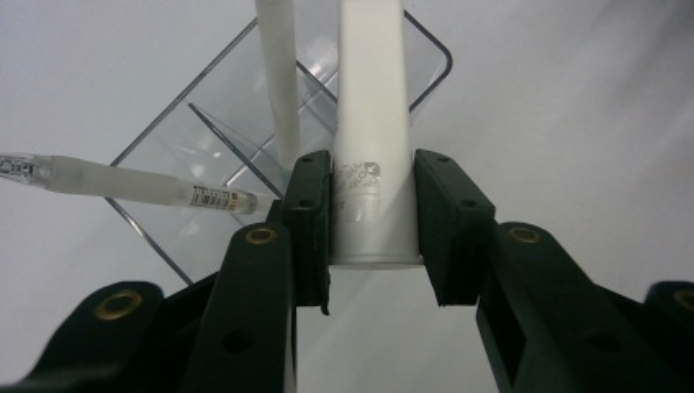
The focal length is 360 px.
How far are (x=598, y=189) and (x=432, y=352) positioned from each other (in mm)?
145

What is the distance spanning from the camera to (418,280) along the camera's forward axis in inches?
8.73

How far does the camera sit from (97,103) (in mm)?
232

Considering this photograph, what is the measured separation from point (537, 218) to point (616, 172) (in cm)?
5.7

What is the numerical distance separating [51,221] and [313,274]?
23.5cm

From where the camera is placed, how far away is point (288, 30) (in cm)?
12.2

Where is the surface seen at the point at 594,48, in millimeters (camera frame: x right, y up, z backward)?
(157, 94, -224)

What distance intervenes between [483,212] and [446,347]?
6.75 inches

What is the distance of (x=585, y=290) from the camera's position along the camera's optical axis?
6.1 cm

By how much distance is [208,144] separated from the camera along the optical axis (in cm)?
22.9

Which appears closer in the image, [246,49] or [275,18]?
[275,18]

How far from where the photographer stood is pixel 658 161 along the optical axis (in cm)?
22.0

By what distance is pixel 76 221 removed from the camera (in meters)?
0.229

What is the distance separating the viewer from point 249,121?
8.99 inches

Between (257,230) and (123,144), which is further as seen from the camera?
(123,144)

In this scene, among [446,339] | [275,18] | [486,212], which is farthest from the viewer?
[446,339]

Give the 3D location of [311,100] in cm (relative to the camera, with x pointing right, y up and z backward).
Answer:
(-2.3, 6.2, -22.8)

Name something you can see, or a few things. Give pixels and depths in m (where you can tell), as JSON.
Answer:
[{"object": "thin white stick", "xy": [279, 81], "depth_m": 0.140}, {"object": "frosted pen", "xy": [115, 180], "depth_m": 0.119}, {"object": "holder", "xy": [432, 51], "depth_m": 0.227}, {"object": "thick white tube", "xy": [372, 107]}]
